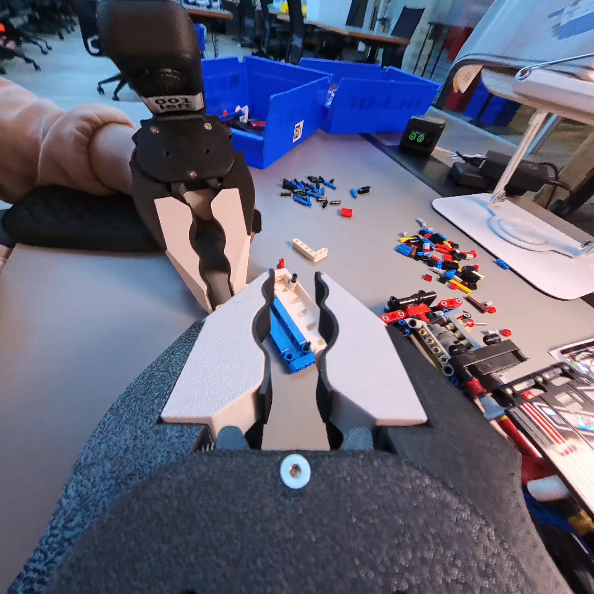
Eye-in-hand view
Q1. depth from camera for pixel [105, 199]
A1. About 29.3 centimeters from the camera.

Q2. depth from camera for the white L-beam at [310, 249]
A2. About 28.8 centimeters from the camera.

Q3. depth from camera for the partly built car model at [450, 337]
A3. About 19.5 centimeters from the camera.

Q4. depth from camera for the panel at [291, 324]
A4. About 21.5 centimeters from the camera.

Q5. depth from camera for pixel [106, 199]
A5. About 29.3 centimeters from the camera.

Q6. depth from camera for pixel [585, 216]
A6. About 206.7 centimeters from the camera.

